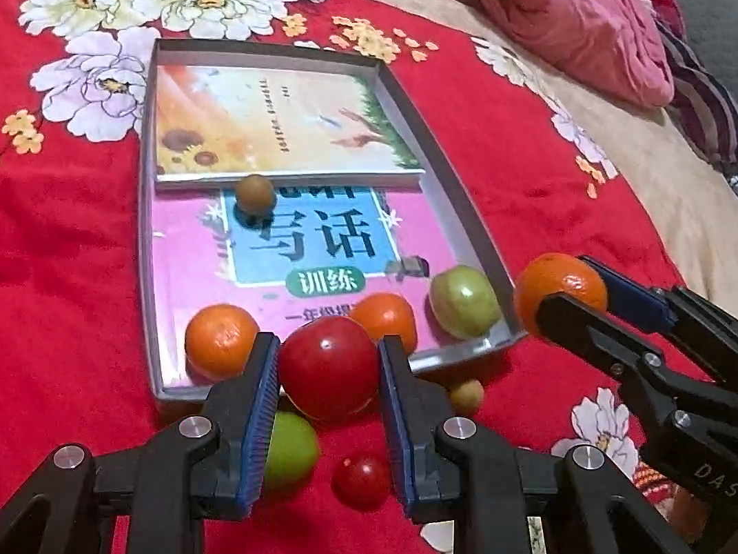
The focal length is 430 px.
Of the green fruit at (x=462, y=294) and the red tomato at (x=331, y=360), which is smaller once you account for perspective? red tomato
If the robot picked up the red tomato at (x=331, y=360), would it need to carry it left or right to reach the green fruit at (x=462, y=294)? right
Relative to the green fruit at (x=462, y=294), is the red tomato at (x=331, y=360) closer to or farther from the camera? closer
